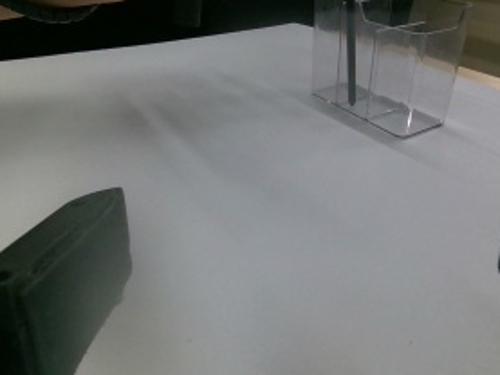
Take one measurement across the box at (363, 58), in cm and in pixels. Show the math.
Real size ≈ 13.0 cm
Opposite edges: (313, 51), (455, 72)
Size in pixels = √((455 − 313)² + (72 − 51)²) = 144 px
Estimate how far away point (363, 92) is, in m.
0.34
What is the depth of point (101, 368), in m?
0.16
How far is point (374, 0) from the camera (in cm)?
34.4
